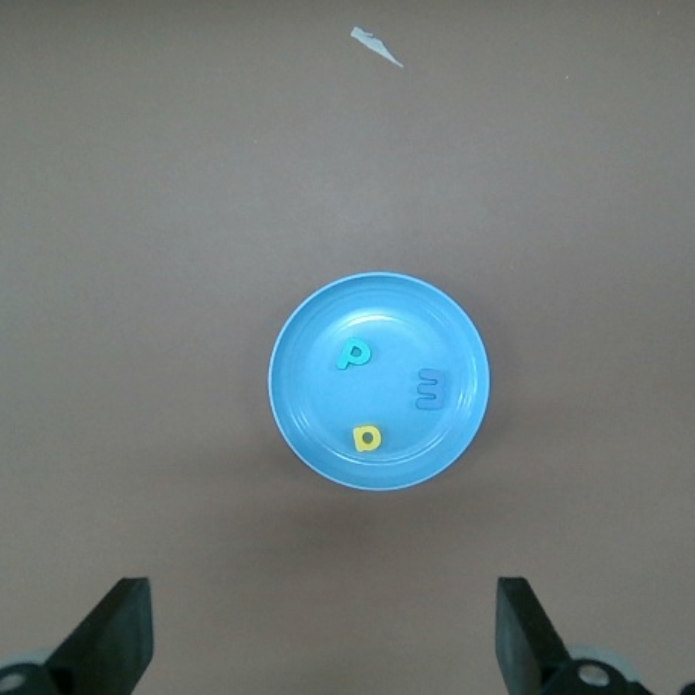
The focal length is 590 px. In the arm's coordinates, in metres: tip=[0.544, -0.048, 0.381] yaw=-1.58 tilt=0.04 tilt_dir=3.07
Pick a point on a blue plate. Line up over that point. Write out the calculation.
Blue plate: at (379, 363)
Going straight down, the gripper lands at: (353, 381)
Gap right in the picture: about 0.025 m
Gap up in the picture: about 0.016 m
Picture right, in the arm's axes = (cos(yaw), sin(yaw)) = (cos(-1.58), sin(-1.58)) = (-0.009, -1.000)
Picture up, in the arm's axes = (-sin(yaw), cos(yaw)) = (1.000, -0.009)
Move = gap right * picture right + gap up * picture up = 0.025 * (-0.009, -1.000) + 0.016 * (1.000, -0.009) = (0.016, -0.025) m
Goal = tip + move = (0.544, -0.048) + (0.016, -0.025) = (0.560, -0.073) m
Length of the move = sqrt(0.016^2 + (-0.025)^2) = 0.030 m
Lined up before moving (within 0.02 m)? 0.030 >= 0.02, so no
